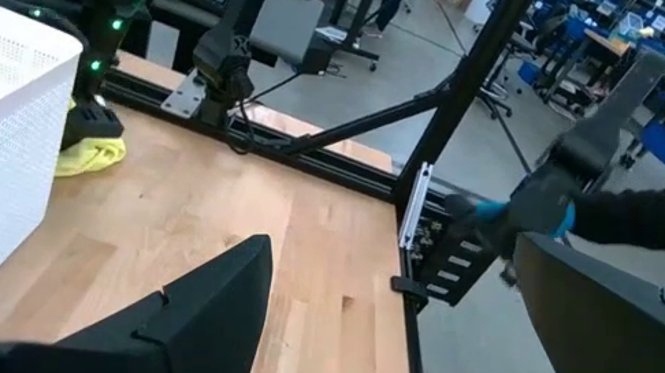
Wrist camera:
Q1. How much extra distance from the camera does the spot at pixel (419, 358) have compared with the spot at pixel (293, 369)?
a: 0.311 metres
b: 0.080 metres
c: 0.040 metres
d: 0.157 metres
A1. b

Q2. For this image, determine the depth of the spot at pixel (282, 14).
a: 1.278 metres
b: 0.634 metres
A2. a

Q3. The spot at pixel (461, 152) vs the spot at pixel (170, 366), which is nearer the lens?
a: the spot at pixel (170, 366)
b: the spot at pixel (461, 152)
A3. a

Q4. The spot at pixel (506, 334): more than 1 metre from the lens or not?
a: Yes
b: No
A4. a

Q5. Tell me the distance from the viewpoint to the spot at pixel (38, 247).
a: 0.491 metres
b: 0.916 metres
A5. a

Q6. What's the 3D distance the spot at pixel (38, 247) to the spot at pixel (282, 14)?
a: 1.512 metres
b: 2.317 metres
c: 0.987 metres
A6. c

Q7. Could you tell me how far apart the spot at pixel (461, 152) and the spot at pixel (419, 358) really are?
a: 1.609 metres
b: 6.709 metres
c: 0.788 metres
d: 3.285 metres
A7. d

Q8. What's the distance between the spot at pixel (506, 334) and the spot at pixel (293, 369)?
a: 3.540 metres
b: 1.917 metres
A8. b

